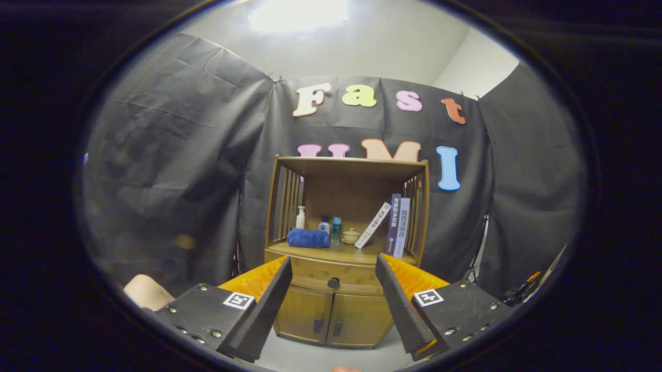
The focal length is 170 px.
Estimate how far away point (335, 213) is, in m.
0.892
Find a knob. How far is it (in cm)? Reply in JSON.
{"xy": [334, 283], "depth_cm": 46.4}
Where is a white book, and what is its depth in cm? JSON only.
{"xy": [364, 238], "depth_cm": 68.3}
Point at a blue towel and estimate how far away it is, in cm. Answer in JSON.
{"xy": [302, 238], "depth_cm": 63.3}
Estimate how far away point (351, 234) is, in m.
0.753
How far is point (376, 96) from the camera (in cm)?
105.2
